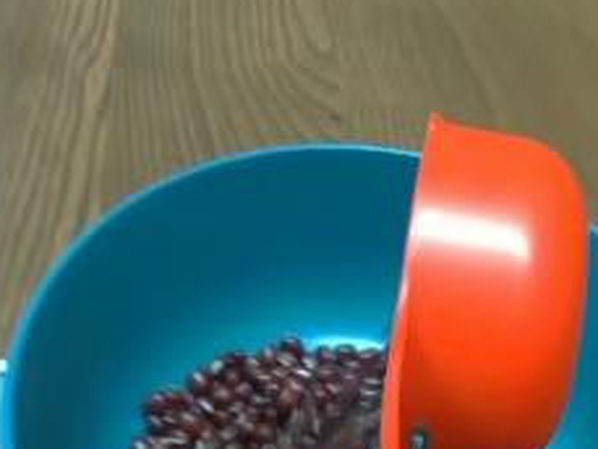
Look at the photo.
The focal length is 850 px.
- how far the surface at (218, 317) from the surface at (280, 61)
A) 15.5 inches B) 10.2 inches
- B
- I'd like the distance from the camera to the surface at (280, 61).
A) 29.7 inches B) 8.1 inches C) 12.5 inches D) 19.3 inches
- D
- how far away is the surface at (19, 377) from the camera in this shot
A) 1.6 inches B) 7.3 inches C) 0.7 inches D) 3.4 inches
- B
- Camera-to-surface at (413, 118) range?
A) 18.2 inches B) 32.2 inches C) 5.8 inches D) 10.3 inches
- A
- How far does the camera sit from the surface at (502, 6)?
A) 39.6 inches B) 23.1 inches
- B
- Camera distance of the surface at (131, 371)?
A) 4.4 inches B) 9.3 inches C) 41.8 inches D) 19.8 inches
- B
